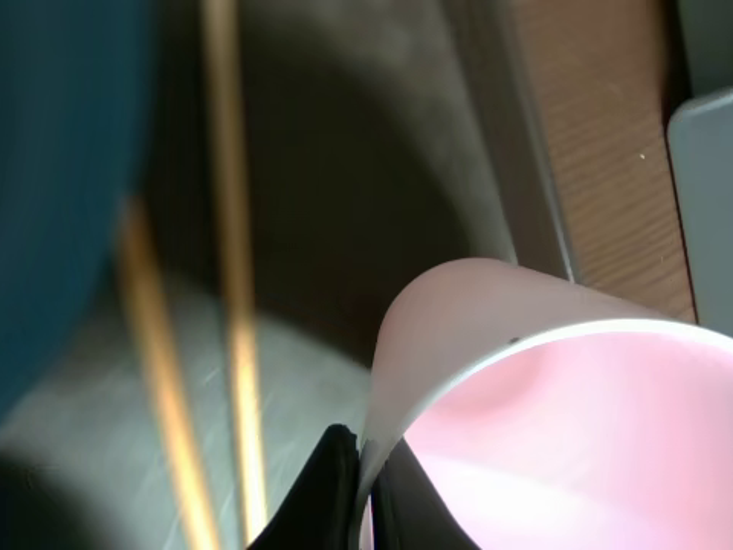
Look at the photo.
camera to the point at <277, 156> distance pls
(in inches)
5.9
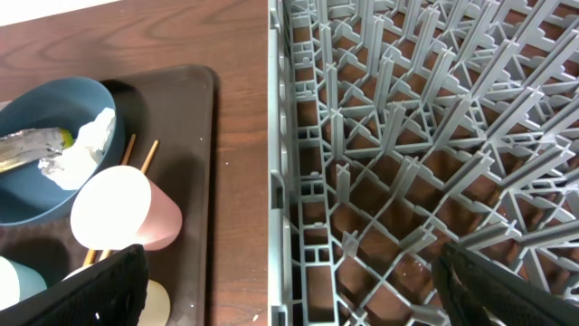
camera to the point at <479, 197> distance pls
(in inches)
11.4
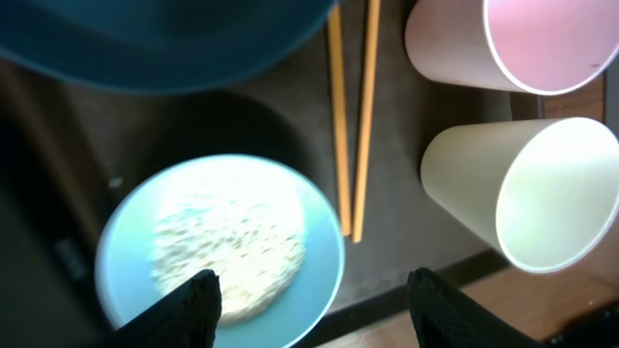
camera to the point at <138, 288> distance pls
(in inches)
6.6
